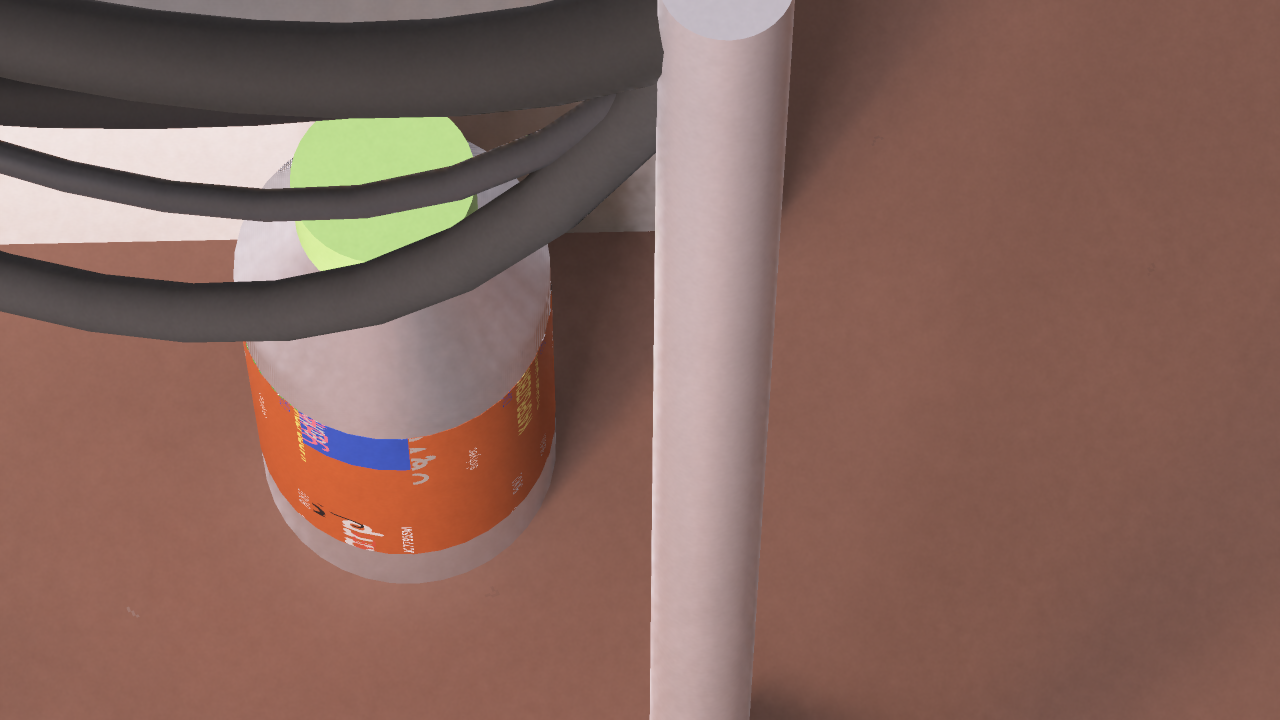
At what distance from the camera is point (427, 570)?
954 mm

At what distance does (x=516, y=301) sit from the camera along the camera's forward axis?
2.909 feet

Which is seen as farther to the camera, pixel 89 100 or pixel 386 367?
pixel 386 367

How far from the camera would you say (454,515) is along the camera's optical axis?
36.71 inches

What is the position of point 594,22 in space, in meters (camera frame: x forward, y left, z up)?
(0.535, 0.005, 0.034)

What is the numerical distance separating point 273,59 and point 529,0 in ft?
1.378

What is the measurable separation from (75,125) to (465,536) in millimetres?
327

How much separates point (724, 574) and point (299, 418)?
261 millimetres

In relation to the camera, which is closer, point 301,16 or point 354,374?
point 354,374

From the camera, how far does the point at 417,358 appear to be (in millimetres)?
879

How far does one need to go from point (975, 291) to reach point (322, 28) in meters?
0.413

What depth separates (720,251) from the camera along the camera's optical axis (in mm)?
560

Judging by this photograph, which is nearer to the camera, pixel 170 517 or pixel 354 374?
pixel 354 374

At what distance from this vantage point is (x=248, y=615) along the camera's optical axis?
95.7 centimetres

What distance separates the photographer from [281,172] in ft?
2.949

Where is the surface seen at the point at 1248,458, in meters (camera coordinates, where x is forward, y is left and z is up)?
(0.969, -0.110, -0.018)

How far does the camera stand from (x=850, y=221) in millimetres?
987
